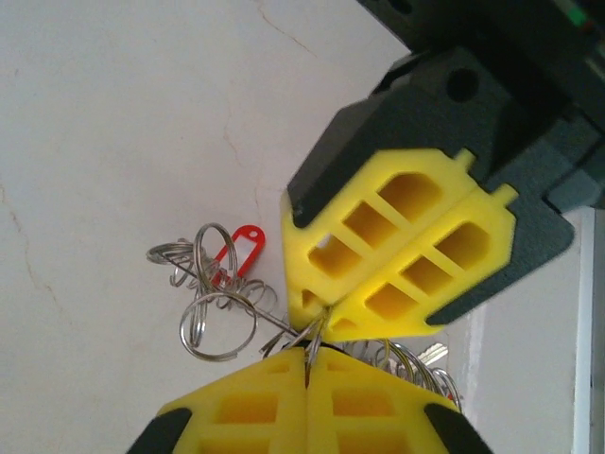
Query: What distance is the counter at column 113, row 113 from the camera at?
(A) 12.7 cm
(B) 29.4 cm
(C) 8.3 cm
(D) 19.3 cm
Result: (B) 29.4 cm
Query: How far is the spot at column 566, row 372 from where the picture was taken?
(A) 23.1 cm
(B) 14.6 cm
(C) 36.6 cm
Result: (A) 23.1 cm
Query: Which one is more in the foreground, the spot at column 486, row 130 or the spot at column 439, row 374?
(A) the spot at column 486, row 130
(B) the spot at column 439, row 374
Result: (A) the spot at column 486, row 130
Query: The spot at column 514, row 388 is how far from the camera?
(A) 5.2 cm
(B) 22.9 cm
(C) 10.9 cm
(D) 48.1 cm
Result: (B) 22.9 cm
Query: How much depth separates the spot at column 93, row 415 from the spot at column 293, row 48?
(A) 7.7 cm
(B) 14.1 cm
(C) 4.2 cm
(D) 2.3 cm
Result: (A) 7.7 cm
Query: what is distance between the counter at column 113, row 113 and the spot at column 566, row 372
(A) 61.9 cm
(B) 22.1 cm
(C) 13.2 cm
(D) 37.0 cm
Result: (D) 37.0 cm
